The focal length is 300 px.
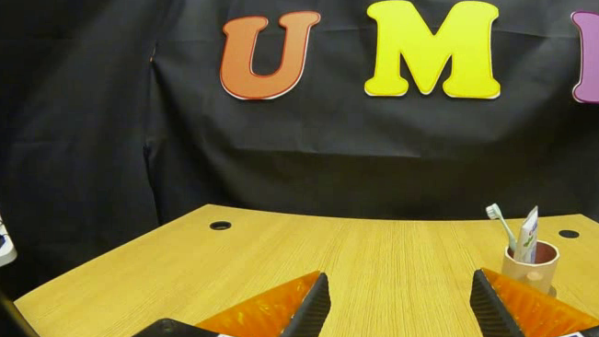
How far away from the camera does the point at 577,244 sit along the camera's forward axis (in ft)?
1.209

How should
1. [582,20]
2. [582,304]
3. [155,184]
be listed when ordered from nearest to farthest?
[582,304] → [582,20] → [155,184]

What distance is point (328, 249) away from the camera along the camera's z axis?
0.564m

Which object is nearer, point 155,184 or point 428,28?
point 428,28

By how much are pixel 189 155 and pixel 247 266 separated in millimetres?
503

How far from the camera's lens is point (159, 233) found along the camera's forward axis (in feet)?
2.120

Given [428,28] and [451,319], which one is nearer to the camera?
[451,319]

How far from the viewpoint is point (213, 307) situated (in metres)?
0.382

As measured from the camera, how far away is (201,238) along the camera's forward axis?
636 mm

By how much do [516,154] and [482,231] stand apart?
0.229m

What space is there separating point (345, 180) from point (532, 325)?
0.646m

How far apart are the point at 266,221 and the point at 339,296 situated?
36.8cm

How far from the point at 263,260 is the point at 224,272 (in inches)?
3.21

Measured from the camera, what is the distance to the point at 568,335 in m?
0.046

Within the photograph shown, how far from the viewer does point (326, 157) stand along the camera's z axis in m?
0.720

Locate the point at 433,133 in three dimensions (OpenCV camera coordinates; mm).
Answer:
(301, -92, 610)

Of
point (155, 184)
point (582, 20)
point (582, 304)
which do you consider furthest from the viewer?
point (155, 184)

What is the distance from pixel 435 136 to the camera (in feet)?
2.005

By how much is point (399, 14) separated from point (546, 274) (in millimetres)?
689

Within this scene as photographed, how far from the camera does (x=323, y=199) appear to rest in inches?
29.12

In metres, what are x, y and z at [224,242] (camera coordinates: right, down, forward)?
(-0.170, 0.176, 0.608)

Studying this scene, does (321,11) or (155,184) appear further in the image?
(155,184)

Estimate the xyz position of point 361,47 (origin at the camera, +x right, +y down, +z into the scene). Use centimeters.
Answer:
(13.4, -33.8, 65.9)
